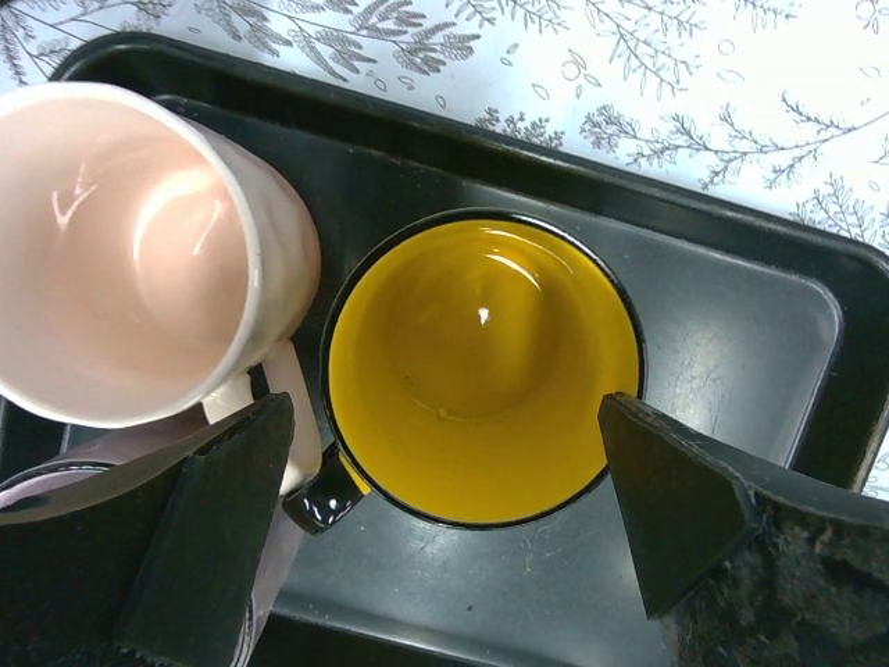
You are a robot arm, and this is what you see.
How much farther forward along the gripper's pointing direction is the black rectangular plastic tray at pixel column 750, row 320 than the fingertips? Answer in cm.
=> 7.2 cm
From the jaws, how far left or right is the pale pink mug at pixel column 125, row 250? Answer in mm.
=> 124 mm to the left
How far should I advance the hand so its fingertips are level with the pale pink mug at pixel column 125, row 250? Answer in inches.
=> 3.0 in
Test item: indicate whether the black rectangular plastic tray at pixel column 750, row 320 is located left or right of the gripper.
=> right
